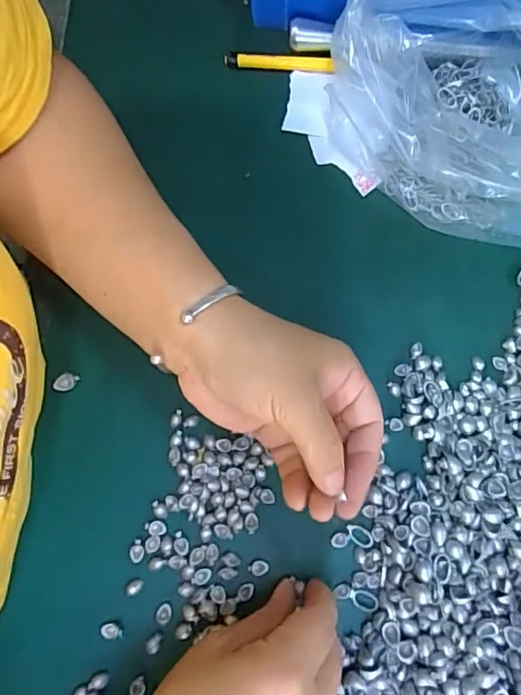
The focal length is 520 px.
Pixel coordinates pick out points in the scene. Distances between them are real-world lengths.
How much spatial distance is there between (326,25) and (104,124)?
0.186m

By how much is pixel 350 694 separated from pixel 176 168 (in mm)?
343

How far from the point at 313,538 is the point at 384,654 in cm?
7.1

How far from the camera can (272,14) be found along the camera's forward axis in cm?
38.0

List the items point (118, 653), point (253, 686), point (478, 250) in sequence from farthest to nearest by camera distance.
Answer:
point (478, 250), point (118, 653), point (253, 686)

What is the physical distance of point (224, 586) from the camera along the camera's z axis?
30.4cm

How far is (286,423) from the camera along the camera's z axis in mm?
238

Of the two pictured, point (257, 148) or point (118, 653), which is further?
point (257, 148)

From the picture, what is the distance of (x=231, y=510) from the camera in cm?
31.0

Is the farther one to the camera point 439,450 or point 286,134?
point 286,134

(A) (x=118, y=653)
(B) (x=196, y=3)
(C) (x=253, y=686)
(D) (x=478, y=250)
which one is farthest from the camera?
(B) (x=196, y=3)

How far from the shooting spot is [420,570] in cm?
28.7

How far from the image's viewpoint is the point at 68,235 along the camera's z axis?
0.276 meters

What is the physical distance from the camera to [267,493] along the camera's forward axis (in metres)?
0.313

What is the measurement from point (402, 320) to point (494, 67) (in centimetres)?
20.6

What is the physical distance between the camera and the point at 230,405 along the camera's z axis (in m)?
0.249

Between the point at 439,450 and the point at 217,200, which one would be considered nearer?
the point at 439,450

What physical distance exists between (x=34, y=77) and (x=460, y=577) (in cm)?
33.5

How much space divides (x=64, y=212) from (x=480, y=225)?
260 mm

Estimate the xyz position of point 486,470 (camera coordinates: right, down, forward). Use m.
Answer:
(0.138, 0.074, 0.302)

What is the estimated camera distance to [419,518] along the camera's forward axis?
0.297m

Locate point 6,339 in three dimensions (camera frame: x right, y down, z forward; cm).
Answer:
(-10.5, -0.4, 23.4)

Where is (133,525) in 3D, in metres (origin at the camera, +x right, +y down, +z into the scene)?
(-0.069, 0.101, 0.313)
